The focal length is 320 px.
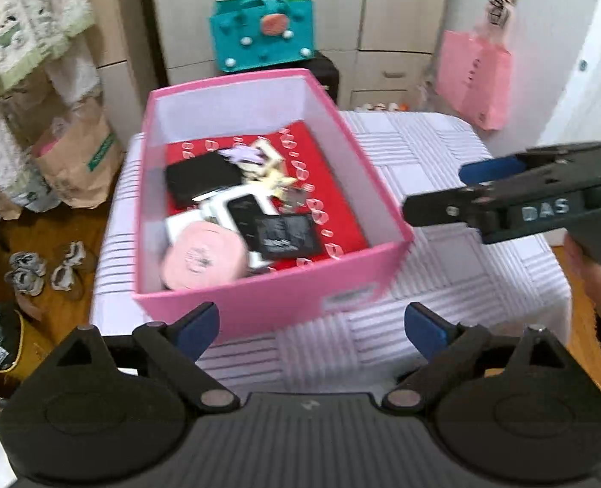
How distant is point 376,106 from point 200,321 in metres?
1.34

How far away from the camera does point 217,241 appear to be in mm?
278

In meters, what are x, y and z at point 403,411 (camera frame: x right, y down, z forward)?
(0.020, 0.034, 0.055)

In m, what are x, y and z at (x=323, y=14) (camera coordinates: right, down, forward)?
(0.075, -0.790, 0.891)

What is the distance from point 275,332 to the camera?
0.967ft

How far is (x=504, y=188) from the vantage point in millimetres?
125

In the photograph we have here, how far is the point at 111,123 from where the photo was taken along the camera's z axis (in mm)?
1140

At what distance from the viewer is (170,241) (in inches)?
12.54

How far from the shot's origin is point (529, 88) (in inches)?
25.77

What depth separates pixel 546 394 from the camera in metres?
0.05

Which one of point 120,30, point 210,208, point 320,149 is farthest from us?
point 120,30

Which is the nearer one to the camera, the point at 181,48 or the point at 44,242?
the point at 181,48

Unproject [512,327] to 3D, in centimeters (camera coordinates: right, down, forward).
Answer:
(24.1, 9.8, 29.8)

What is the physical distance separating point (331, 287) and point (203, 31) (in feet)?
3.33

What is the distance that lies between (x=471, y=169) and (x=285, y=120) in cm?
28.4

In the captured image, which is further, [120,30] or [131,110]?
[131,110]

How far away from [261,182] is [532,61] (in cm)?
86.1

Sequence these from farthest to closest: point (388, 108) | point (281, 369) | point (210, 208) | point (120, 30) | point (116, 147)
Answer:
point (388, 108) → point (116, 147) → point (120, 30) → point (210, 208) → point (281, 369)

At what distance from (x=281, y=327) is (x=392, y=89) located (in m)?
1.25

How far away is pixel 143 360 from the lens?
7.7cm

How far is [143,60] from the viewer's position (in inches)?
40.29

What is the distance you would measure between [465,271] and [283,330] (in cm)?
22.1

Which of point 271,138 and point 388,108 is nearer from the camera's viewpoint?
point 271,138
